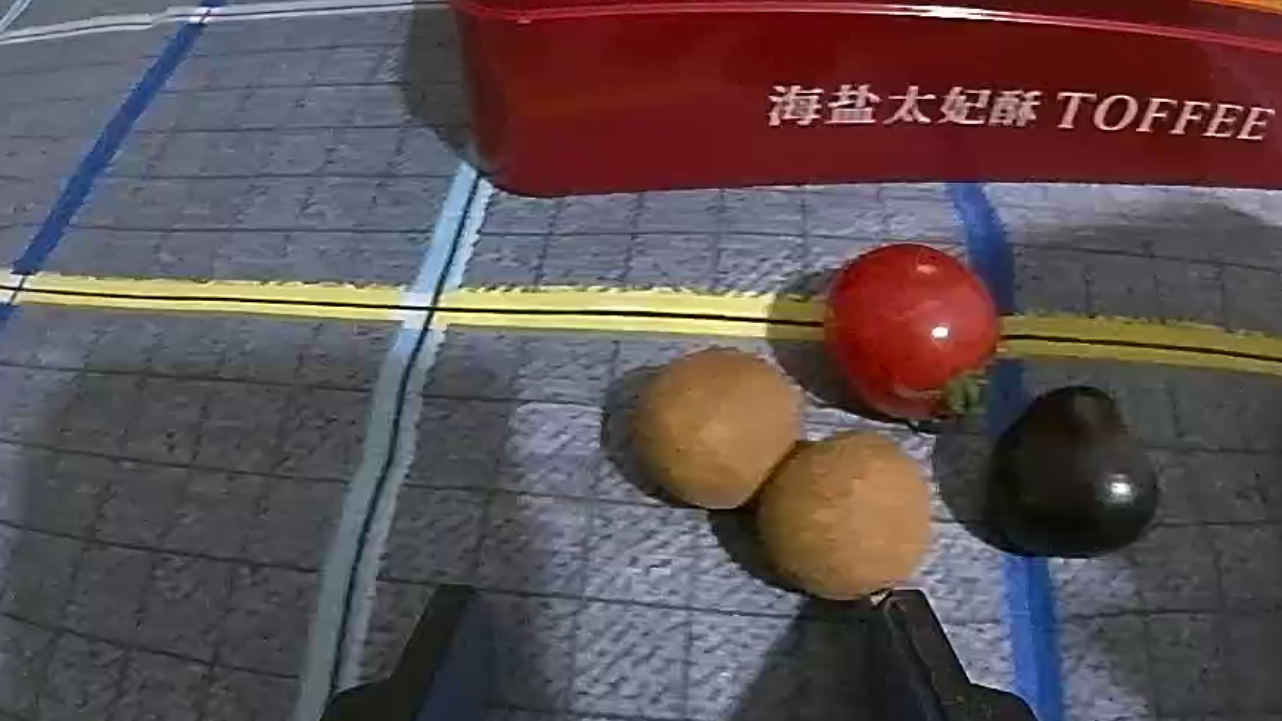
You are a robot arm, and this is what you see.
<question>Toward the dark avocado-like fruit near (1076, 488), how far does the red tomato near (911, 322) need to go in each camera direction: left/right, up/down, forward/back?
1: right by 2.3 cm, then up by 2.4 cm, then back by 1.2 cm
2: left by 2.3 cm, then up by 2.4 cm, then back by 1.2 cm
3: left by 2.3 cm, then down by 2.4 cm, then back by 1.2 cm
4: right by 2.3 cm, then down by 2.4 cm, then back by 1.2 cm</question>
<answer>4</answer>
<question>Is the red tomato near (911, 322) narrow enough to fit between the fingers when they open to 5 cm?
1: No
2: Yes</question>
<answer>2</answer>
